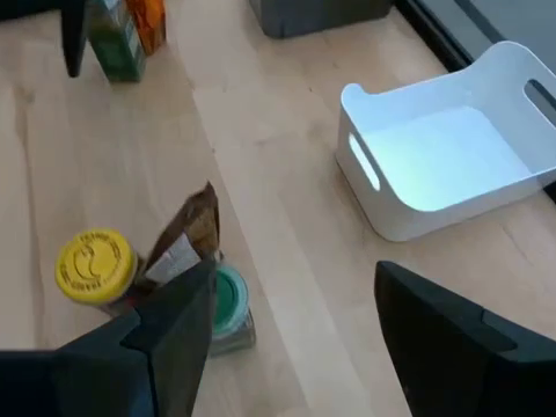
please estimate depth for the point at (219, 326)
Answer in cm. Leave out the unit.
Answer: 21
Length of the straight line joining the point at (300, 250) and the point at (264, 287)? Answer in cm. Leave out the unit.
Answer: 5
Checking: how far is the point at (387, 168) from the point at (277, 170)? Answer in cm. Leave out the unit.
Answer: 11
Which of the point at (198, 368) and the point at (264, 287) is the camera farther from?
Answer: point at (264, 287)
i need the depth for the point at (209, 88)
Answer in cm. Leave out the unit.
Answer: 44
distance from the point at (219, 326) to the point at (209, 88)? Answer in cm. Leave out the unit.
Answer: 31
